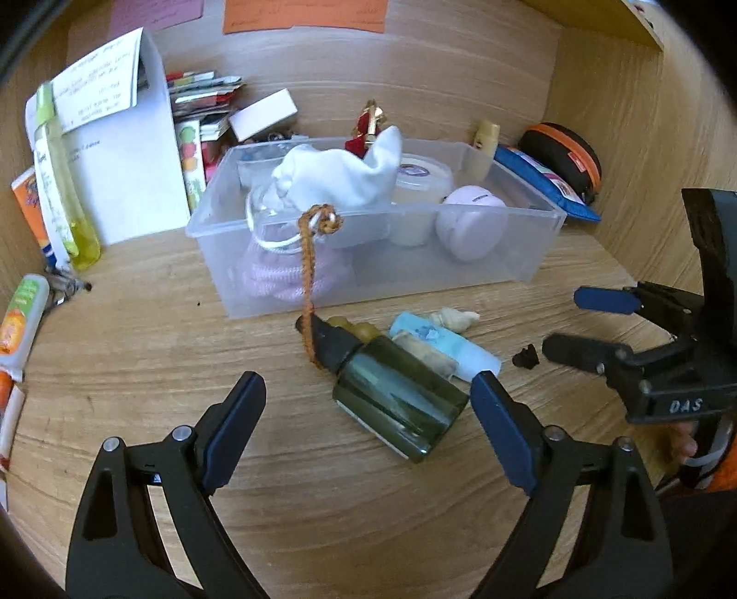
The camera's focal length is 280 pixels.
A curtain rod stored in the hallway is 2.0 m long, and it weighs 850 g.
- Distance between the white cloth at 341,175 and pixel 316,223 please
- distance from the white cloth at 341,175 to pixel 316,223 is roughly 34mm
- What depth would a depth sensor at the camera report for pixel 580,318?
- The image puts pixel 580,318 at a depth of 206mm.
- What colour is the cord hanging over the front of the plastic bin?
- Orange-brown
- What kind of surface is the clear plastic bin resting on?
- A wooden desktop
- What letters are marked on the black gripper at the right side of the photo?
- DAS
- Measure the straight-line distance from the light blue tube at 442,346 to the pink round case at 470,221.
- Straight-line distance, the light blue tube at 442,346 to the pink round case at 470,221: 78mm.
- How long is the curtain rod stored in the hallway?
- 2.0 m
